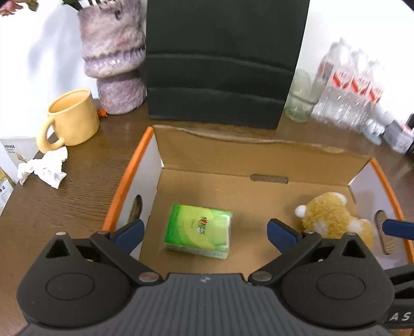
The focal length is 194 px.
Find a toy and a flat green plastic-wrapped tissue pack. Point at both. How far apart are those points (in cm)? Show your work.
Toy: pixel (334, 219), depth ≈ 17.1 cm
Flat green plastic-wrapped tissue pack: pixel (198, 234), depth ≈ 18.8 cm
Difference across the image ≈ 14.7 cm
Depth difference = 18.8 - 17.1 = 1.7 cm
Distance = √(difference across the image² + depth difference²) = √(14.7² + 1.7²) = 14.8 cm
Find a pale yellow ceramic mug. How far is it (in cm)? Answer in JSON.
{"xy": [70, 120], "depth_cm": 26.4}
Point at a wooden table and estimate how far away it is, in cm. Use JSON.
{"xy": [64, 203], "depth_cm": 22.1}
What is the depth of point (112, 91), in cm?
33.0
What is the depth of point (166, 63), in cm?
28.6
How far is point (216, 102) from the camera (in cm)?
33.6
